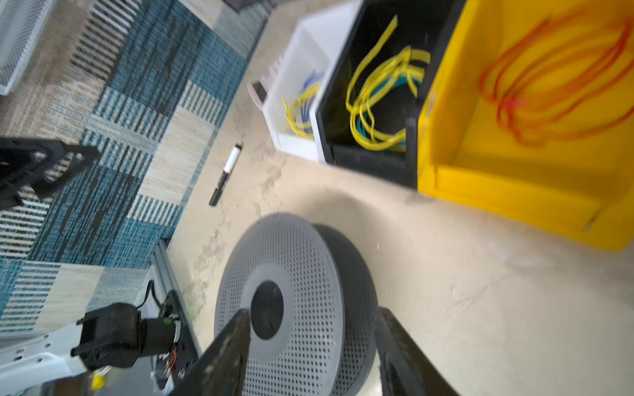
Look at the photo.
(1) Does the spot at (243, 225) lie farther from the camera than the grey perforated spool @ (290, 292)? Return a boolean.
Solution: true
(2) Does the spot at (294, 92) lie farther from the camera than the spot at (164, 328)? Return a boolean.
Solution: false
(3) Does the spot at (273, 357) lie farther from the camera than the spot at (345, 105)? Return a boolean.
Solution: false
